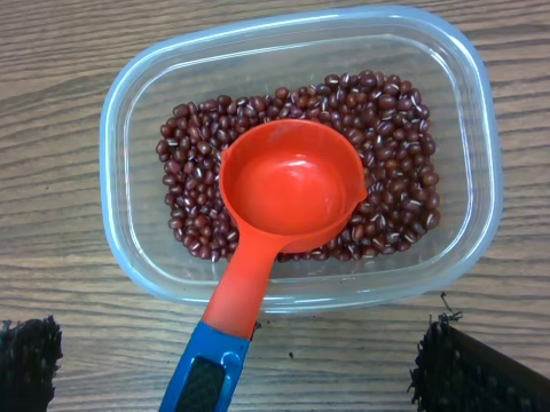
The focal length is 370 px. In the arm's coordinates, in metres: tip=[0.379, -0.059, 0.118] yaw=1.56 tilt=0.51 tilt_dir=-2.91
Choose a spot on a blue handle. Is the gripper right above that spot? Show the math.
Blue handle: pixel (204, 369)
Going straight down, the gripper lands at: (259, 306)
Gap right in the picture ≈ -0.019 m
Gap up in the picture ≈ -0.021 m
Picture right, in the arm's axes = (cos(yaw), sin(yaw)) = (cos(1.56), sin(1.56)) = (0.011, 1.000)
Picture up, in the arm's axes = (-sin(yaw), cos(yaw)) = (-1.000, 0.011)
Move = gap right * picture right + gap up * picture up = -0.019 * (0.011, 1.000) + (-0.021) * (-1.000, 0.011) = (0.021, -0.019) m
Target = tip + move = (0.379, -0.059) + (0.021, -0.019) = (0.400, -0.078) m
Distance to move = sqrt(0.021^2 + (-0.019)^2) = 0.028 m
Lined up (within 0.02 m)? 0.028 >= 0.02, so no
